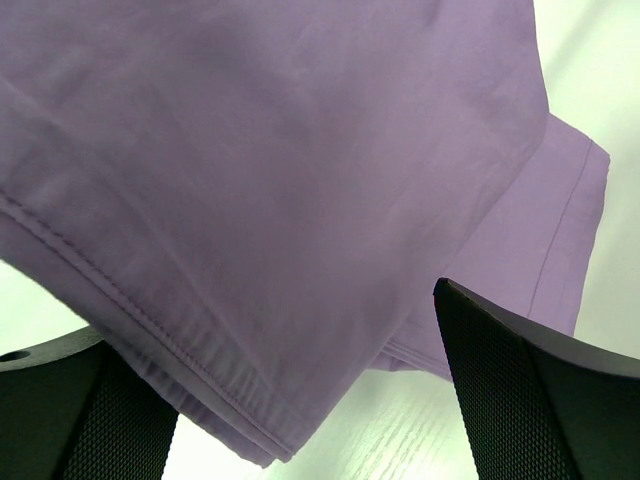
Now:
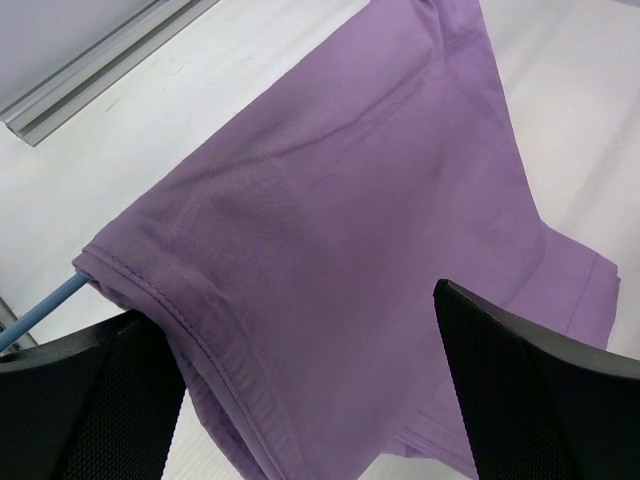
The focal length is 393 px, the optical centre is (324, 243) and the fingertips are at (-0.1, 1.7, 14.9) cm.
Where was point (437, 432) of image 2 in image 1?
[425, 340]
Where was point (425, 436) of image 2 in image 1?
[412, 346]
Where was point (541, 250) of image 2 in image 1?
[542, 127]
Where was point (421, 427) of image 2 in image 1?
[408, 337]
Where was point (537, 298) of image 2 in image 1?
[529, 190]
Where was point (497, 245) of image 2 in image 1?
[497, 118]
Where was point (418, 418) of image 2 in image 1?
[406, 327]
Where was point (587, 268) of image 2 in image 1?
[582, 157]
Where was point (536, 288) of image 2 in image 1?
[528, 179]
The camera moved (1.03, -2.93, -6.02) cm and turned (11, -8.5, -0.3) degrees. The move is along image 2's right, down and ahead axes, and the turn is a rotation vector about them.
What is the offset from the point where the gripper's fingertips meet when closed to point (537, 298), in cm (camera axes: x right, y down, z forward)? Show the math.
Same point in image 1: (529, 190)
Lens distortion: small
Corrected for the turn = (529, 190) rotated by (-11, 8.5, 0.3) degrees = (608, 266)
Shift in x = 608 − 537 = 71 px
Pixels from centre = 608 − 324 = 284 px
Depth = (focal length × move right − pixels from centre × move ahead) / shift = (393 × 1.03 − 284 × (-6.02)) / 71 = (404.79 − (-1709.68)) / 71 = 2114.47 / 71 = 29.8 cm
Right of the camera ≈ 16.3 cm
Down from the camera ≈ 4.3 cm
From the fingertips = (right, down, depth) − fingertips = (16.3, 4.3, 29.8) − (-0.1, 1.7, 14.9) = (16.4, 2.6, 14.9) cm
Between the fingers? no
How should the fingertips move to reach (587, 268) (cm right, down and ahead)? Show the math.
Same point in image 1: (582, 157)
Lens distortion: small
Corrected for the turn = (582, 157) rotated by (-11, 8.5, 0.3) degrees = (667, 230)
Shift in x = 667 − 587 = 80 px
Pixels from centre = 667 − 324 = 343 px
Depth = (focal length × move right − pixels from centre × move ahead) / shift = (393 × 1.03 − 343 × (-6.02)) / 80 = (404.79 − (-2064.86)) / 80 = 2469.65 / 80 = 30.9 cm
Right of the camera ≈ 21.0 cm
Down from the camera ≈ 2.0 cm
From the fingertips = (right, down, depth) − fingertips = (21.0, 2.0, 30.9) − (-0.1, 1.7, 14.9) = (21.1, 0.3, 16.0) cm
Between the fingers? no
